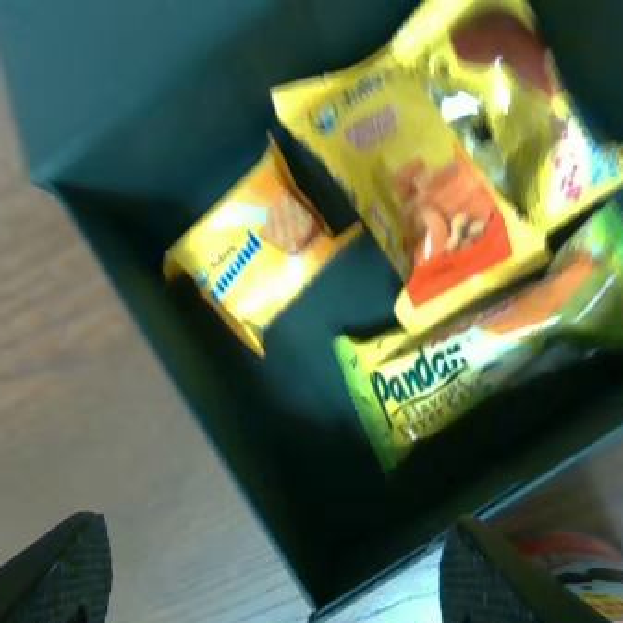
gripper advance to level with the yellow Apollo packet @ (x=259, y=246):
17.0 centimeters.
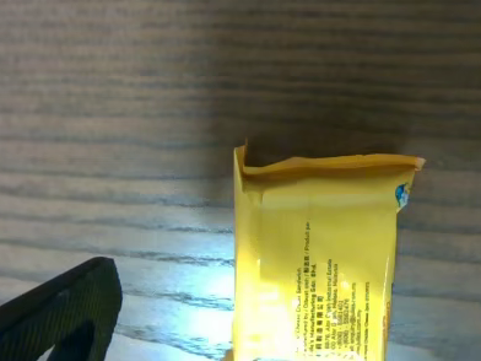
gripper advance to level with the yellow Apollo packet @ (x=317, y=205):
2.8 centimeters.
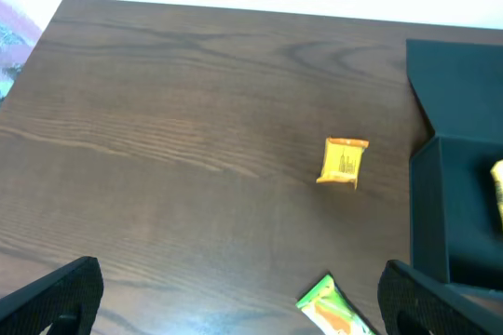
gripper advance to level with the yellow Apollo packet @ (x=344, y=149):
34.3 centimeters.
